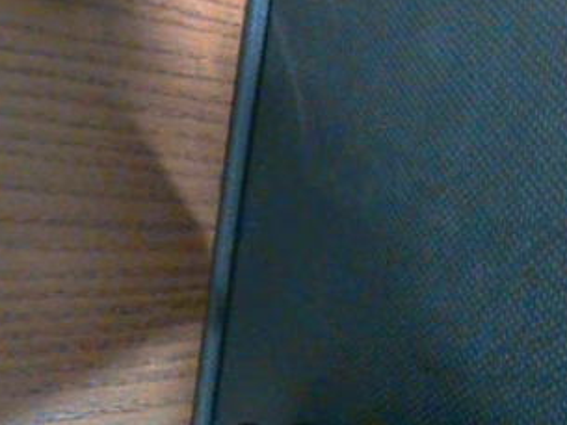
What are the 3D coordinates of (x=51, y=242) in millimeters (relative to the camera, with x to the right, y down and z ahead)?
(-39, 5, 100)

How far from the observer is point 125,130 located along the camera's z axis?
0.107 meters

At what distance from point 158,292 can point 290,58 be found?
0.049 meters

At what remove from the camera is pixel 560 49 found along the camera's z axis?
2.73 inches

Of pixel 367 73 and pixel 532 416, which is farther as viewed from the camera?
pixel 367 73

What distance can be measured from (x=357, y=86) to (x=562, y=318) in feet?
0.150

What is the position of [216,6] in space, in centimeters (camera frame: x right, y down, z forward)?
(-1.3, -3.9, 11.7)

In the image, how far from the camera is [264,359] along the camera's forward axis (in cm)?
10.5

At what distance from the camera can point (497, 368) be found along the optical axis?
0.070m

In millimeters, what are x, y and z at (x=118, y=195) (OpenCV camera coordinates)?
(-29, -3, 107)

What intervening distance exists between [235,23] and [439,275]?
0.225 feet

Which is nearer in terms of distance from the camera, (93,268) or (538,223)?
(538,223)

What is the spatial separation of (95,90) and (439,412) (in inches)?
2.94

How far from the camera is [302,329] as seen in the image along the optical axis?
0.098 metres

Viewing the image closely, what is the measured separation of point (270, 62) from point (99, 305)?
54 mm

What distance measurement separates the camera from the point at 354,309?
0.089 m

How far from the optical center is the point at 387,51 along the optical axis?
3.52 inches

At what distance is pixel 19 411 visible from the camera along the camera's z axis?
9.8 cm

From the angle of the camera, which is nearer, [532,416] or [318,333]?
[532,416]

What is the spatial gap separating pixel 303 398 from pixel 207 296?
1.31 inches

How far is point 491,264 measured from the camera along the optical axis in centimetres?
7.2
